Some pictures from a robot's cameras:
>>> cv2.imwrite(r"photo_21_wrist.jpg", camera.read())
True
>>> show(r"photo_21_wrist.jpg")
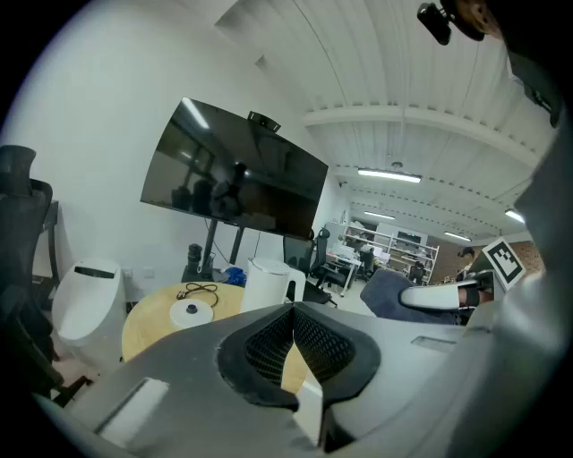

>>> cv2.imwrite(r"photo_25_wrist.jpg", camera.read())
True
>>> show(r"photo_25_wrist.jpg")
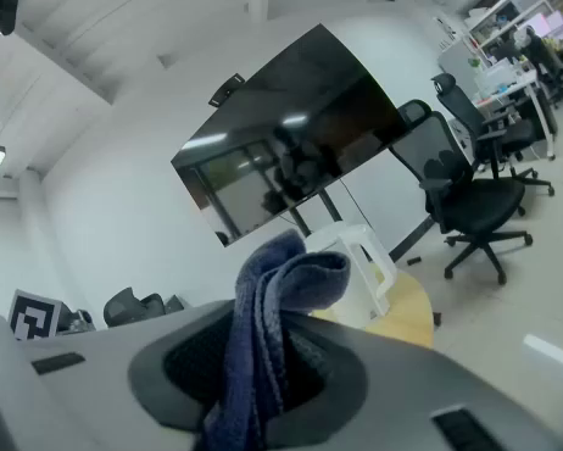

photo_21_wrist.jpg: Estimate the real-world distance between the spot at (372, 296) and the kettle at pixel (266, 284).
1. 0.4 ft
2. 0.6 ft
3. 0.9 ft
3
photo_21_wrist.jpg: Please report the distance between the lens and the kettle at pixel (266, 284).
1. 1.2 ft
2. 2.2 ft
1
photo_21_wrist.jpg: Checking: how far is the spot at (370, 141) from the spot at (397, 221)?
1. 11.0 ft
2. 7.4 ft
1
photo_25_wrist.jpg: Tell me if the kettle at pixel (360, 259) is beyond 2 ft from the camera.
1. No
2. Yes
1
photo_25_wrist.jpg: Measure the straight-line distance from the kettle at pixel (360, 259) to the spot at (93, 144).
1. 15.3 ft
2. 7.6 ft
2
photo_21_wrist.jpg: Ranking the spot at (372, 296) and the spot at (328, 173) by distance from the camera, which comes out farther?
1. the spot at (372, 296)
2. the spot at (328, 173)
2
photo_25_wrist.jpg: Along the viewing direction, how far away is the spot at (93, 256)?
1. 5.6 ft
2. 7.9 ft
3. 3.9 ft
3
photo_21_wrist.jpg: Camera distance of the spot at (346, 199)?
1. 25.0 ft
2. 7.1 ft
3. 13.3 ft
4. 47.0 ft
3
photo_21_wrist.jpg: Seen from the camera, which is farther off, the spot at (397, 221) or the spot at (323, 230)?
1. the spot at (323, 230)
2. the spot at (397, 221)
2
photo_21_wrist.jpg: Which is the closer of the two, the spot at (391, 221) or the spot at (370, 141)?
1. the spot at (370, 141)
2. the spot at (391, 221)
1
